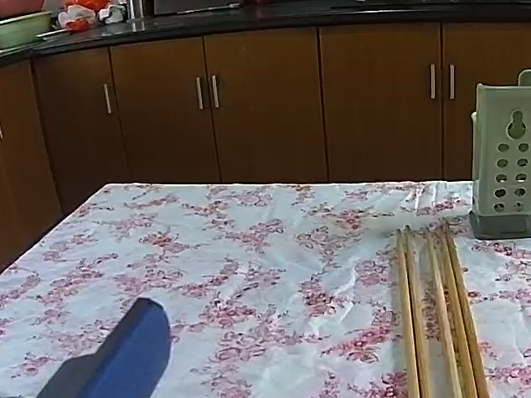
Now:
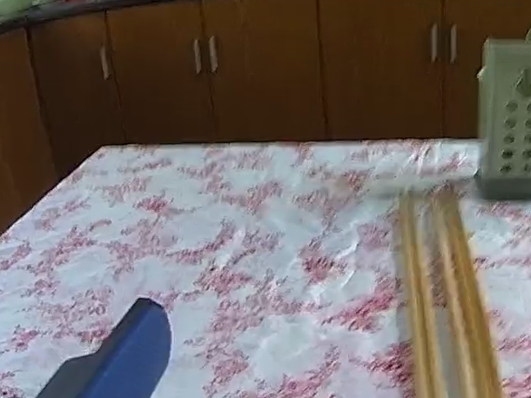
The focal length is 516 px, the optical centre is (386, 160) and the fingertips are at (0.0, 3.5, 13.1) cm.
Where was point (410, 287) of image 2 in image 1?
[406, 320]
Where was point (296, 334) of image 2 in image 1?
[297, 365]
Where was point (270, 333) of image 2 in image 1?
[272, 363]
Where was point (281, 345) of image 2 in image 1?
[283, 375]
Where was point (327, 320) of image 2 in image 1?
[327, 351]
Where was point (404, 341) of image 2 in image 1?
[400, 371]
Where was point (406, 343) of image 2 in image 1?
[401, 373]
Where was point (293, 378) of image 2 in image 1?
out of view
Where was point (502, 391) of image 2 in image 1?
out of view
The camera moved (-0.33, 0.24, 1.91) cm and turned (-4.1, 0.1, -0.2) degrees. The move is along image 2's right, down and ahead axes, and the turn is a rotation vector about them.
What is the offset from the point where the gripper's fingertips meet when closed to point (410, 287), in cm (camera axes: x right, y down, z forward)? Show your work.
Same point in image 1: (406, 320)
Lens distortion: small
With the camera's turn undone = (406, 320) rotated by (4.1, -0.1, 0.2) degrees = (404, 280)
Shift in y = 280 - 287 = -7 px, too small to triangulate
Depth ~ 33.9 cm
Right of the camera ~ 1.6 cm
Down from the camera ~ 8.5 cm
Offset = (right, down, depth) - fingertips = (1.6, 8.5, 33.9) - (0.0, 3.5, 13.1) = (1.6, 5.0, 20.8) cm
Between the fingers? no
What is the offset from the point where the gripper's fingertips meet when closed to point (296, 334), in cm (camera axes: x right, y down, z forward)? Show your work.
Same point in image 1: (297, 365)
Lens distortion: too large to triangulate
Depth ~ 30.2 cm
Right of the camera ~ -5.6 cm
Down from the camera ~ 10.7 cm
Offset = (right, down, depth) - fingertips = (-5.6, 10.7, 30.2) - (0.0, 3.5, 13.1) = (-5.6, 7.2, 17.1) cm
Between the fingers? no
